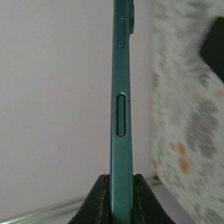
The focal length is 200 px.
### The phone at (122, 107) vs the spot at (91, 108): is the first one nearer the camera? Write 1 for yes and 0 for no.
1

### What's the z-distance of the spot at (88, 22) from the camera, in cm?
It's about 45.0 cm away.

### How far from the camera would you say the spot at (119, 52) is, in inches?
Maybe 3.7 in.

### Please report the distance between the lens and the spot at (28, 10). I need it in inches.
I'd estimate 16.0 in.

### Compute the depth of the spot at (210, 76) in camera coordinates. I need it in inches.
The camera is 13.1 in from the spot at (210, 76).

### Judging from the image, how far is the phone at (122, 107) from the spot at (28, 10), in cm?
~42.0 cm

